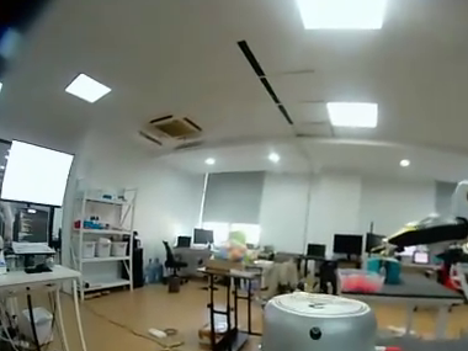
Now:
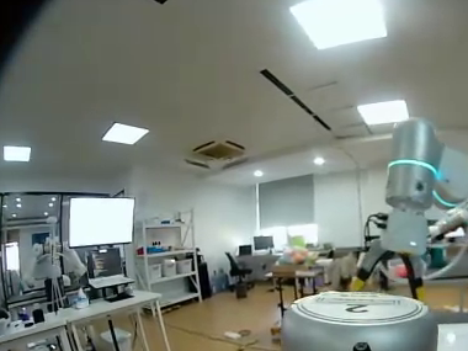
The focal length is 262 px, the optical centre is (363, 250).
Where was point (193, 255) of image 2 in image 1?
[130, 238]
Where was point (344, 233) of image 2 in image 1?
[287, 238]
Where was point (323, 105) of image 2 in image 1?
[291, 94]
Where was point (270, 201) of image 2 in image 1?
[216, 194]
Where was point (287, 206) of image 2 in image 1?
[233, 202]
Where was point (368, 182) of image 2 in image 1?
[321, 189]
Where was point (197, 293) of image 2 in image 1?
[129, 281]
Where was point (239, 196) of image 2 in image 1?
[187, 183]
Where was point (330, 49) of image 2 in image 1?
[318, 32]
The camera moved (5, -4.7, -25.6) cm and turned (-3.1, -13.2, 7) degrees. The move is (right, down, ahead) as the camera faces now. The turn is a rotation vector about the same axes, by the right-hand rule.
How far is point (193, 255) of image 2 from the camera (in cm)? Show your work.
In image 1: (130, 238)
Lens distortion: too large to triangulate
Depth ≈ 416.1 cm
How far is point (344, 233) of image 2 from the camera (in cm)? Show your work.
In image 1: (287, 238)
Lens distortion: small
Without the rotation = (287, 238) rotated by (3.1, 13.2, -7) degrees = (347, 230)
Parallax in x = 347 - 344 = 3 px, too small to triangulate
Depth ≈ 505.8 cm
